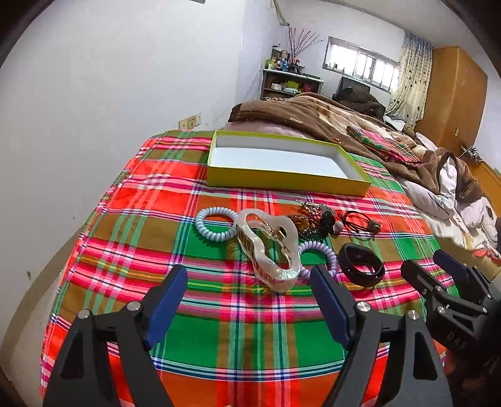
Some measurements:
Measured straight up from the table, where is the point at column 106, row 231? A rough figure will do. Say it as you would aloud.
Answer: zero millimetres
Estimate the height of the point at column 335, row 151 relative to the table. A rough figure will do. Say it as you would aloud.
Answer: eighteen millimetres
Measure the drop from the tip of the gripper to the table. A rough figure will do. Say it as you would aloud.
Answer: forty-nine millimetres
